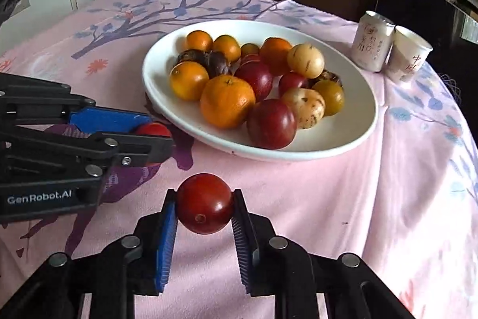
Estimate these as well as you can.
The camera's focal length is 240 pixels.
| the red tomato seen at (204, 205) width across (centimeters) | 2.7 |
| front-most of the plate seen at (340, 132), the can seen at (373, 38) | plate |
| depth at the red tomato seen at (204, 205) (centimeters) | 10.6 |
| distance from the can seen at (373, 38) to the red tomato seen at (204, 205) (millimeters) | 357 |
